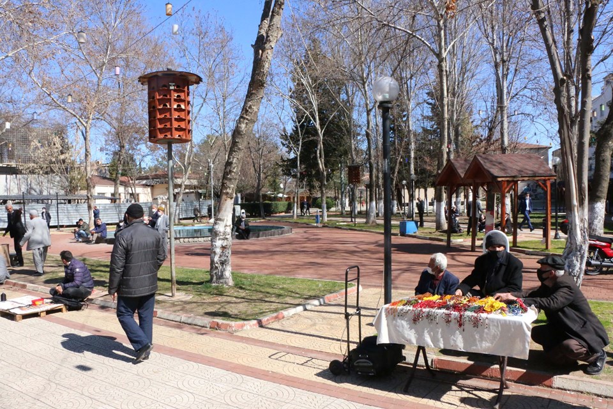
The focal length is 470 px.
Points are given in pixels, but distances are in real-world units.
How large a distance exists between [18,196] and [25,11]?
24.1 m

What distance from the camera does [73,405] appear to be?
190 inches

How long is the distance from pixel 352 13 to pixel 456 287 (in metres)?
15.6

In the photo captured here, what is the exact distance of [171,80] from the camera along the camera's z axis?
31.8 ft

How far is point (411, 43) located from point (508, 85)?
13.2 meters

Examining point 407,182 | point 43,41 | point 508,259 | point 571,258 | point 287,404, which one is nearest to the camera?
point 287,404

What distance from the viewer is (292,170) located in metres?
49.5

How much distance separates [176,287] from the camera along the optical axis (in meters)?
10.7

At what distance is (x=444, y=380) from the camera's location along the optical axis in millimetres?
5418

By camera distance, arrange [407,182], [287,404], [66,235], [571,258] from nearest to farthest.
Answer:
1. [287,404]
2. [571,258]
3. [66,235]
4. [407,182]

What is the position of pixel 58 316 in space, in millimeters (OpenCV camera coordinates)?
(-4664, 2095, 8922)

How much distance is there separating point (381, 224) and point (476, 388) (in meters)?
27.4

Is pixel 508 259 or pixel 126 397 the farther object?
pixel 508 259

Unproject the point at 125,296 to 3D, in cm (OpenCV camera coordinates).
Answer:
(-231, 117, 605)

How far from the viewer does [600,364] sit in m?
5.13

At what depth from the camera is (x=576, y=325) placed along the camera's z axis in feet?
16.8

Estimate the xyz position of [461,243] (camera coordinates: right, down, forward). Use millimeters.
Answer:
(6480, 1643, 19859)

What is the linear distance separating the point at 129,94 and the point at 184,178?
884 cm

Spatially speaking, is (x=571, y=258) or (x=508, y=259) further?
(x=571, y=258)

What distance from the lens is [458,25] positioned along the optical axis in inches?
1070

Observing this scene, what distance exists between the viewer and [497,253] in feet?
19.9

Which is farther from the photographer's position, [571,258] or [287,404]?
[571,258]

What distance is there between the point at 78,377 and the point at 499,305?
15.9ft
